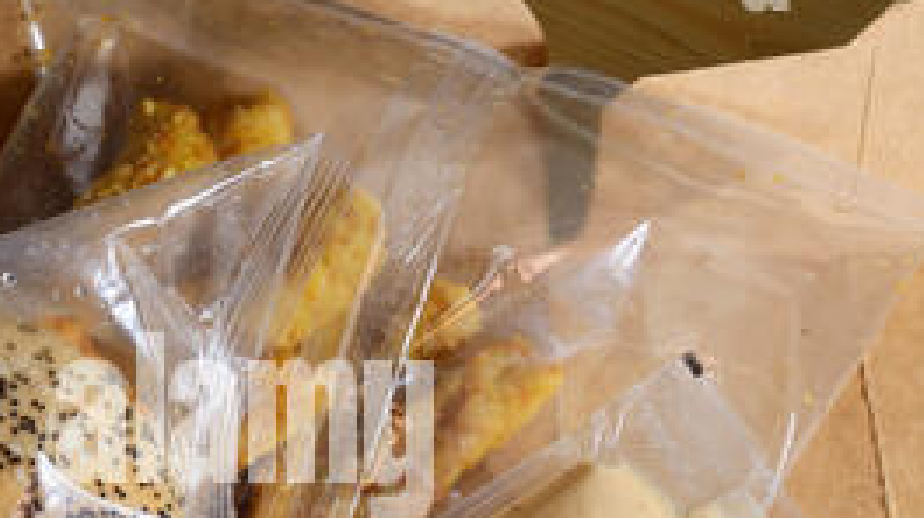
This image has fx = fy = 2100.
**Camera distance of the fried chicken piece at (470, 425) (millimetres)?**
412 mm

